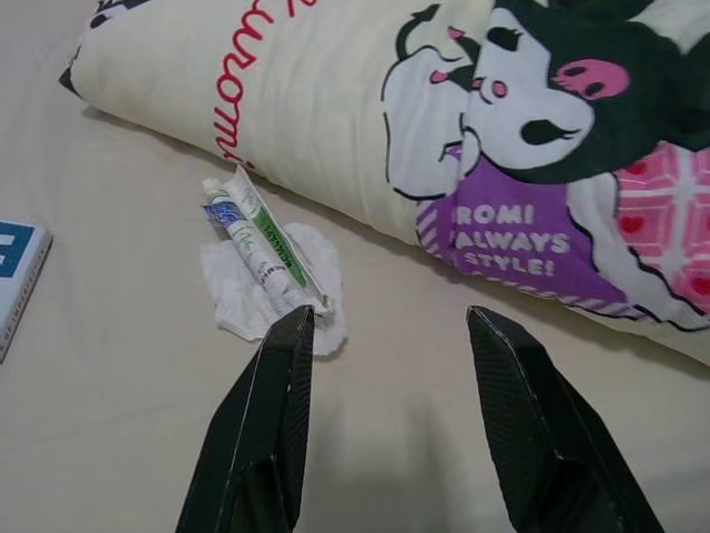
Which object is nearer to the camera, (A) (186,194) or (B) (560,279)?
(B) (560,279)

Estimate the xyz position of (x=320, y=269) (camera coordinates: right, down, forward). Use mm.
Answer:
(-25, 4, 280)

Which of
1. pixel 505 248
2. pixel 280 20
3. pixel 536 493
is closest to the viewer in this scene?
pixel 536 493

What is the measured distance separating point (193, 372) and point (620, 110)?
0.263 m

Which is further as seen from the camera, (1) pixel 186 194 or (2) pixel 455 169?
(1) pixel 186 194

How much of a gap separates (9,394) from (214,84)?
0.723 ft

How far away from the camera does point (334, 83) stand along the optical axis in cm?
27.7

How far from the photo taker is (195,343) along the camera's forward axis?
0.256 metres

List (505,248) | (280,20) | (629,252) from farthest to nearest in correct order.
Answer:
(280,20) > (505,248) > (629,252)

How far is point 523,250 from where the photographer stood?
0.770 feet

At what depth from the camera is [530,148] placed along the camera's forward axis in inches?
9.03

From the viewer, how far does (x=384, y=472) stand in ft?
0.715

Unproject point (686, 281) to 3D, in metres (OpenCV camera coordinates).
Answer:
(0.147, 0.008, 0.204)

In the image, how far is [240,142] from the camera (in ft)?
1.020

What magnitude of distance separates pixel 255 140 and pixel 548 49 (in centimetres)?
19.0

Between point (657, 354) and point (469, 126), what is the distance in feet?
0.540

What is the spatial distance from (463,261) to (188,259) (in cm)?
17.6

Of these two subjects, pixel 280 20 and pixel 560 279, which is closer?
pixel 560 279

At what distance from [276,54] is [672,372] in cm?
30.2

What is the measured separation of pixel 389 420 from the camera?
0.232 m

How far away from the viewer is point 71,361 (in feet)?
0.813

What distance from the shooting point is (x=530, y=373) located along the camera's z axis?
0.267 feet

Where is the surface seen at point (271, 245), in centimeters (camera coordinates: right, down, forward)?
(-5.6, -1.1, 28.4)
